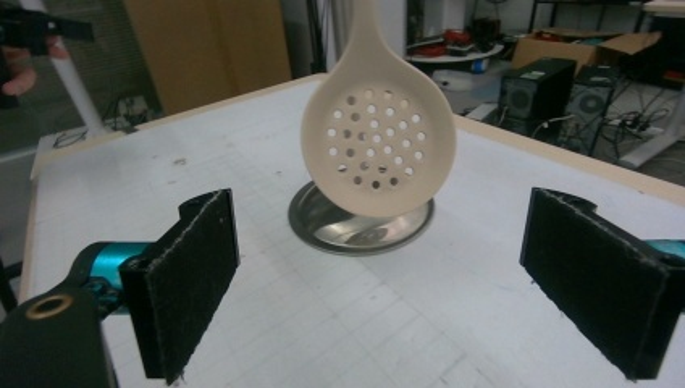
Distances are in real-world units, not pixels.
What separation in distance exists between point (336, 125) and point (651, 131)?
2.023 m

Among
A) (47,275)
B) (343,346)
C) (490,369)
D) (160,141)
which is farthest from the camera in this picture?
(160,141)

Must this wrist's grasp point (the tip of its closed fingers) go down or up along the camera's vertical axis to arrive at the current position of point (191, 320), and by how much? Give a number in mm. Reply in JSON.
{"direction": "down", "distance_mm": 20}

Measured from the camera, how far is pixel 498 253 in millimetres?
288

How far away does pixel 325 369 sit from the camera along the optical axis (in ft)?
0.725

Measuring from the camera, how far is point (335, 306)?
0.259 metres

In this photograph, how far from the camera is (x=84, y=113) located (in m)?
2.018

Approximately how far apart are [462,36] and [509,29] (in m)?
0.568

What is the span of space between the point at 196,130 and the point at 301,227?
342 millimetres

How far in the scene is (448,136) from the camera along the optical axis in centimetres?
27.2

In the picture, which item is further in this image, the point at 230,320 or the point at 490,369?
the point at 230,320

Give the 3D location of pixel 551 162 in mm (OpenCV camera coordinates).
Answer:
(236, -35, 394)

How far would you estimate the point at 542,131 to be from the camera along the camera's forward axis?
5.125 feet

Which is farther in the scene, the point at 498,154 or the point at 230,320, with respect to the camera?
the point at 498,154

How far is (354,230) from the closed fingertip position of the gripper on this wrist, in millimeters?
210

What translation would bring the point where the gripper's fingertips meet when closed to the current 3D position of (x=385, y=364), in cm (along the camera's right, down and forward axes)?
(1.8, 10.1, 10.7)

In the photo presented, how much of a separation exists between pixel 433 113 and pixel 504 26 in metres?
3.217

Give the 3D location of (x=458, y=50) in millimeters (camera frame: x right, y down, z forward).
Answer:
(874, -1075, 2645)

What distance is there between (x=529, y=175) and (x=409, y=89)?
19.4 cm

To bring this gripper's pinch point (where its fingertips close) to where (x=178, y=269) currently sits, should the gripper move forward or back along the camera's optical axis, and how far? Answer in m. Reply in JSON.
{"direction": "back", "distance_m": 0.043}

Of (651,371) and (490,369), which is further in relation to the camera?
(490,369)

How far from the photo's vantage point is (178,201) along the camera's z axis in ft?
1.315

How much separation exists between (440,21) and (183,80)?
1.965m

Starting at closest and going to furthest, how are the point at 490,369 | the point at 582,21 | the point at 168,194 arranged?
the point at 490,369 → the point at 168,194 → the point at 582,21

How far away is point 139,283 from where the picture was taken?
0.061m

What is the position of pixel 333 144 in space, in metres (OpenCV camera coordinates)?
(-0.007, -0.038, 0.277)

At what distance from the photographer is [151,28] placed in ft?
5.589
